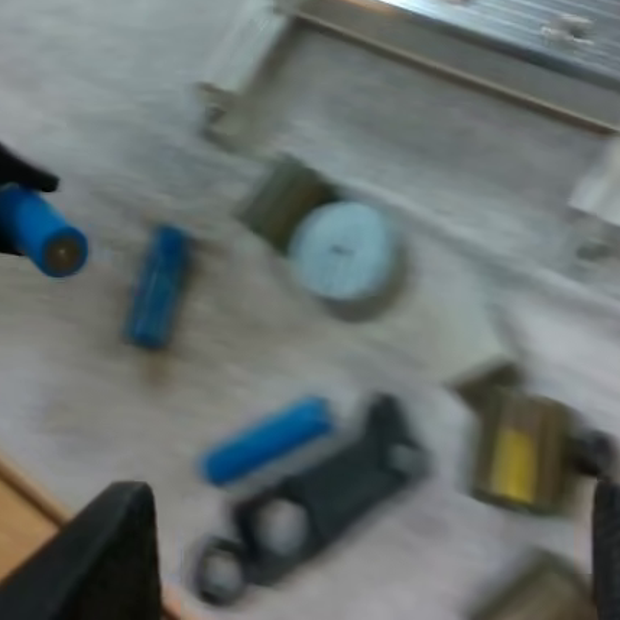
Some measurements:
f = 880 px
the blue cylinder at (305, 421) real-world length - 6.6 centimetres
the blue cylinder at (305, 421) width across - 1.8 centimetres
the blue cylinder at (305, 421) distance from lens - 39.7 centimetres
